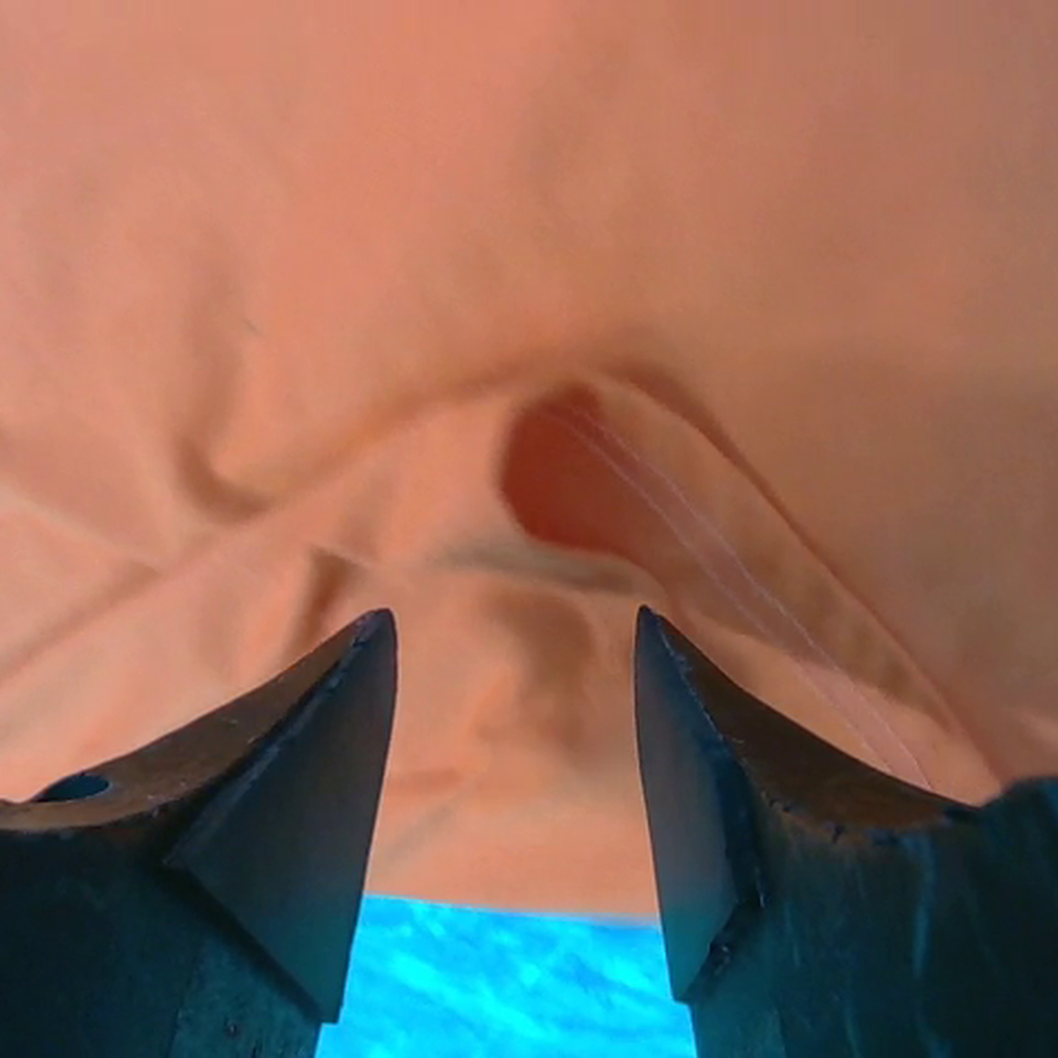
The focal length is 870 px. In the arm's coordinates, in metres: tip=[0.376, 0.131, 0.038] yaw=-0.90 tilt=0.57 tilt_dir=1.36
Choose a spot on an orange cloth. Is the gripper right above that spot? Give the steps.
Orange cloth: pixel (796, 325)
Spot straight below the gripper: (554, 580)
Offset right in the image ≈ 0.038 m
Offset up in the image ≈ 0.051 m
Image right, in the arm's axes = (cos(yaw), sin(yaw)) = (cos(-0.90), sin(-0.90)) = (0.622, -0.783)
Image up, in the arm's axes = (-sin(yaw), cos(yaw)) = (0.783, 0.622)
Move = offset right × image right + offset up × image up = 0.038 × (0.622, -0.783) + 0.051 × (0.783, 0.622) = (0.064, 0.002) m
Goal = tip + move = (0.376, 0.131) + (0.064, 0.002) = (0.440, 0.133) m
Distance to move = √(0.064² + 0.002²) = 0.064 m
Lined up (within 0.02 m)? 0.064 ≥ 0.02, so no
